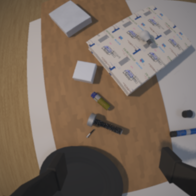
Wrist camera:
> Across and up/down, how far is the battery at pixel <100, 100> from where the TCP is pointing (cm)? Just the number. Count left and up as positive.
(1.4, 3.9)
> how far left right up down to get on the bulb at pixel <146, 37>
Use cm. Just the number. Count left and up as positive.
(-8.9, 18.4)
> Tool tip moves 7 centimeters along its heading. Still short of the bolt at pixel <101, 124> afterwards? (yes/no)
yes
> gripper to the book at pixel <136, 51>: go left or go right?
right
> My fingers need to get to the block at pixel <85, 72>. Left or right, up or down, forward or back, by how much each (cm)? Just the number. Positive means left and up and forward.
(4.9, 10.4, 19.5)
